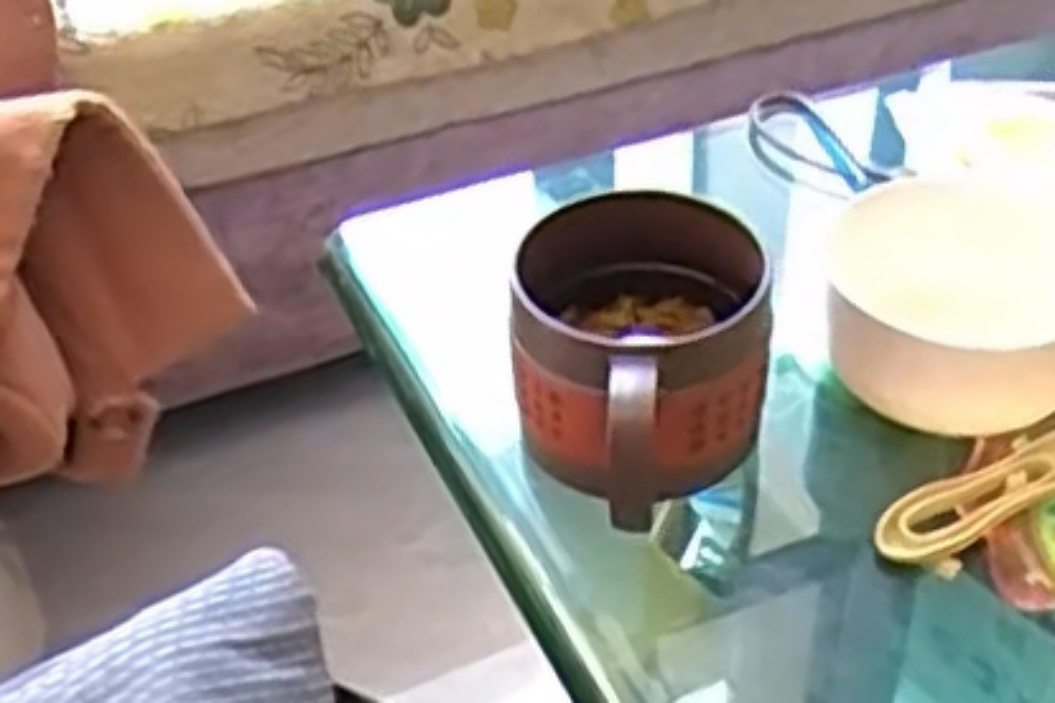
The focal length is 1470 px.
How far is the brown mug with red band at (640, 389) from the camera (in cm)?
53.1
